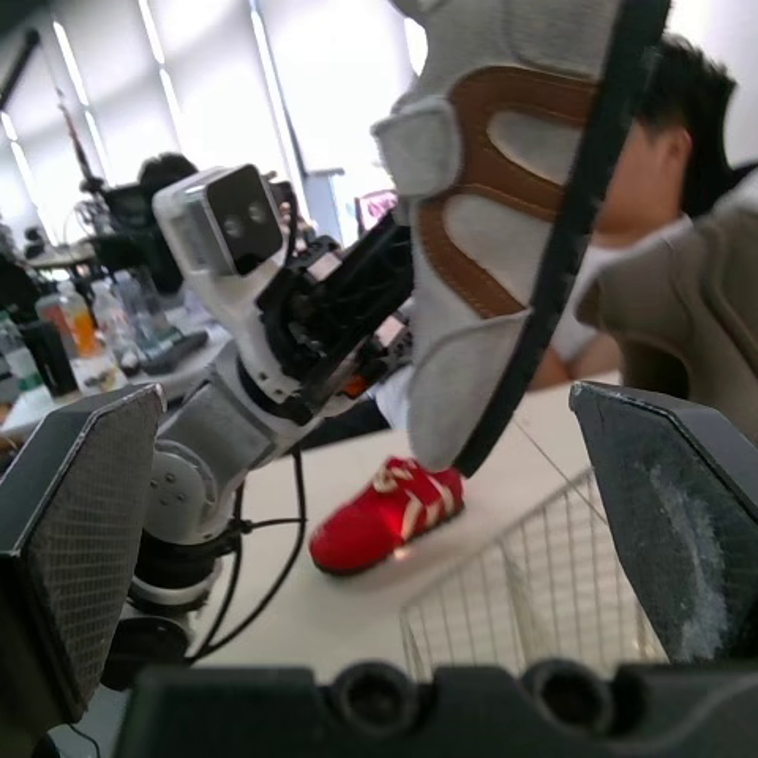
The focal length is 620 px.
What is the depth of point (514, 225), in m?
0.178
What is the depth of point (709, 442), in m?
0.071
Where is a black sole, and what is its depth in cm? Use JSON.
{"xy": [551, 296], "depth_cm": 18.2}
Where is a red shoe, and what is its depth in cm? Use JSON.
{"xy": [408, 501], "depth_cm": 55.8}
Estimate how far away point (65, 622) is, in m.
0.068
